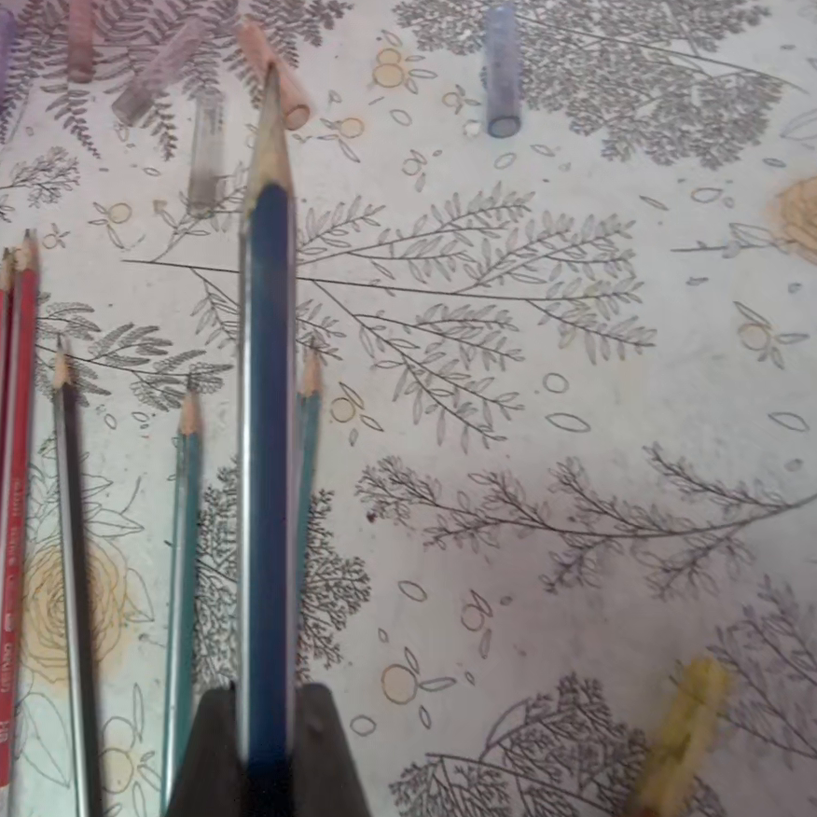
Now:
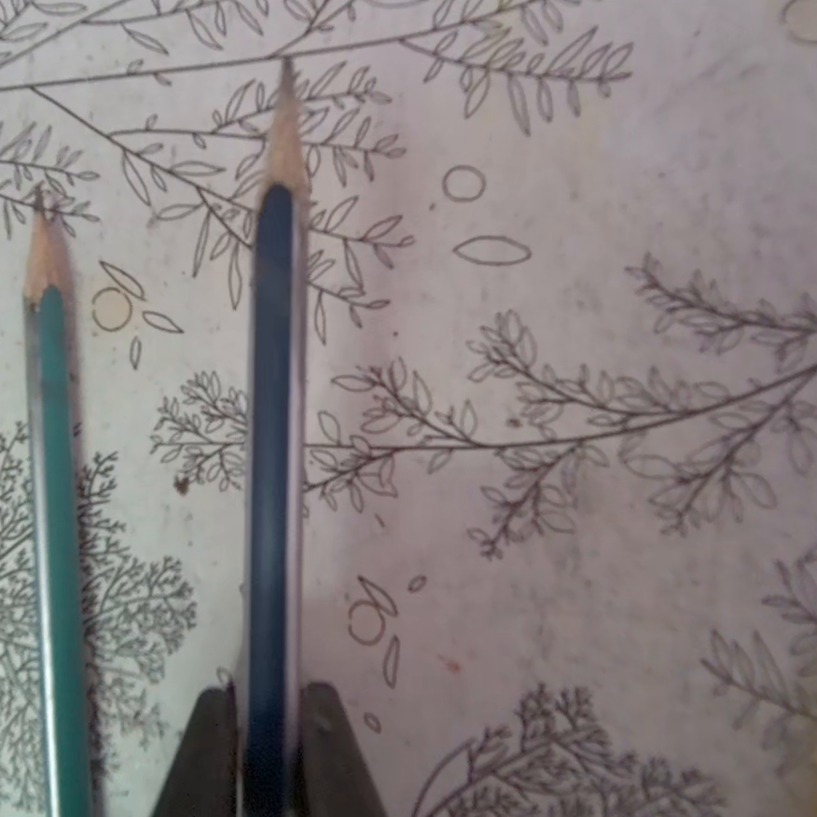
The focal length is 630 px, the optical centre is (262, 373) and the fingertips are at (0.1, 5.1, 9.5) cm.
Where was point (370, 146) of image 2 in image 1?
[504, 352]
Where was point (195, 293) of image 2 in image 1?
[393, 411]
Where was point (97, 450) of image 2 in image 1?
[322, 487]
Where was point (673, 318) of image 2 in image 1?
[667, 479]
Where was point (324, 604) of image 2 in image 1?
[448, 602]
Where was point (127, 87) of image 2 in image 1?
[368, 292]
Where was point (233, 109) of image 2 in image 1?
[428, 316]
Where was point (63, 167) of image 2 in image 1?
[325, 327]
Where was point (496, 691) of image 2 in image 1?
[546, 672]
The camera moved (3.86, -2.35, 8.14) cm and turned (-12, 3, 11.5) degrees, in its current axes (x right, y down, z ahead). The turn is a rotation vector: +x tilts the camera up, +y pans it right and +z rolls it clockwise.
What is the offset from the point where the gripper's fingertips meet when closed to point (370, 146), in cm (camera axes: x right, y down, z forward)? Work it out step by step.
In image 1: (504, 352)
Lens distortion: small
Corrected for the turn = (504, 352) rotated by (12, -3, -11.5) degrees = (453, 173)
Shift in x = 453 − 370 = 83 px
Pixels from centre = 453 − 262 = 191 px
Depth = (focal length × move right − pixels from centre × move ahead) ÷ shift = (630 × 3.86 − 191 × 8.14) ÷ 83 = (2431.8 − 1554.74) ÷ 83 = 877.06 ÷ 83 = 10.6 cm
Right of the camera ≈ 1.8 cm
Down from the camera ≈ -3.6 cm
Offset = (right, down, depth) − fingertips = (1.8, -3.6, 10.6) − (0.1, 5.1, 9.5) = (1.7, -8.7, 1.1) cm
Between the fingers? no
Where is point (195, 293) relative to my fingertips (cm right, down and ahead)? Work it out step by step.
In image 1: (393, 411)
Lens distortion: small
Corrected for the turn = (393, 411) rotated by (12, -3, -11.5) degrees = (352, 256)
Shift in x = 352 − 195 = 157 px
Pixels from centre = 352 − 262 = 90 px
Depth = (focal length × move right − pixels from centre × move ahead) ÷ shift = (630 × 3.86 − 90 × 8.14) ÷ 157 = (2431.8 − 732.6) ÷ 157 = 1699.2 ÷ 157 = 10.8 cm
Right of the camera = (x − centre x) × depth ÷ focal length = (195 − 262) × 10.8 ÷ 630 = -1.1 cm
Down from the camera = (y − centre y) × depth ÷ focal length = (293 − 373) × 10.8 ÷ 630 = -1.4 cm
Offset = (right, down, depth) − fingertips = (-1.1, -1.4, 10.8) − (0.1, 5.1, 9.5) = (-1.2, -6.5, 1.3) cm
Between the fingers? no
